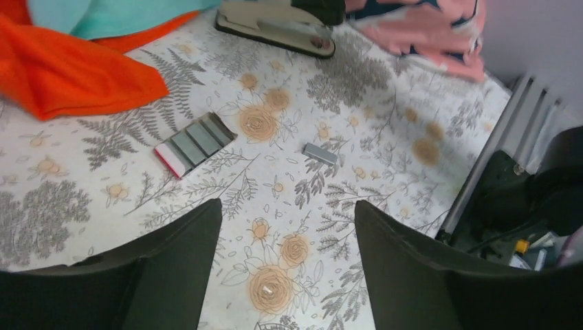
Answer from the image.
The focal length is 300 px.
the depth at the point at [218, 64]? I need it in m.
0.343
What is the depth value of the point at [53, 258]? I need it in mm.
229
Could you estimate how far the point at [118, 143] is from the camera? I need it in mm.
276
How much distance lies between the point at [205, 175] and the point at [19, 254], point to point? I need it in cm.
15.1
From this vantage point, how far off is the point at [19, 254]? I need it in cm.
22.4
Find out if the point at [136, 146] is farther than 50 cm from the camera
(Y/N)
N
